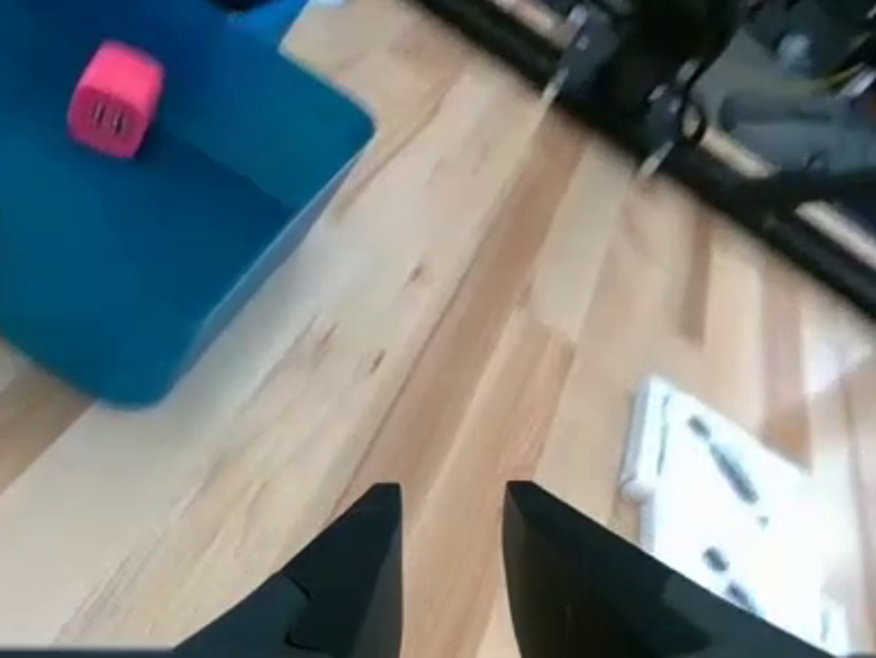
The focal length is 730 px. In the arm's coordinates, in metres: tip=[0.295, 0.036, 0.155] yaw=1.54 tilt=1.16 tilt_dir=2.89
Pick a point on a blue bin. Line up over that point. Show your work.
Blue bin: pixel (120, 245)
Going straight down, the gripper lands: below the picture
Error right in the picture ≈ -0.075 m
Error up in the picture ≈ 0.208 m
Picture right, in the arm's axes = (cos(yaw), sin(yaw)) = (cos(1.54), sin(1.54)) = (0.031, 1.000)
Picture up, in the arm's axes = (-sin(yaw), cos(yaw)) = (-1.000, 0.031)
Move = error right * picture right + error up * picture up = -0.075 * (0.031, 1.000) + 0.208 * (-1.000, 0.031) = (-0.210, -0.069) m
Goal = tip + move = (0.295, 0.036) + (-0.210, -0.069) = (0.085, -0.033) m
Distance to move = sqrt((-0.210)^2 + (-0.069)^2) = 0.221 m
Lined up before the move (within 0.02 m)? 0.221 >= 0.02, so no
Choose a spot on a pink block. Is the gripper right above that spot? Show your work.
Pink block: pixel (115, 97)
Going straight down, the gripper lands: below the picture
Error right in the picture ≈ -0.098 m
Error up in the picture ≈ 0.261 m
Picture right, in the arm's axes = (cos(yaw), sin(yaw)) = (cos(1.54), sin(1.54)) = (0.031, 1.000)
Picture up, in the arm's axes = (-sin(yaw), cos(yaw)) = (-1.000, 0.031)
Move = error right * picture right + error up * picture up = -0.098 * (0.031, 1.000) + 0.261 * (-1.000, 0.031) = (-0.264, -0.090) m
Goal = tip + move = (0.295, 0.036) + (-0.264, -0.090) = (0.031, -0.054) m
Distance to move = sqrt((-0.264)^2 + (-0.090)^2) = 0.279 m
Lined up (within 0.02 m)? 0.279 >= 0.02, so no
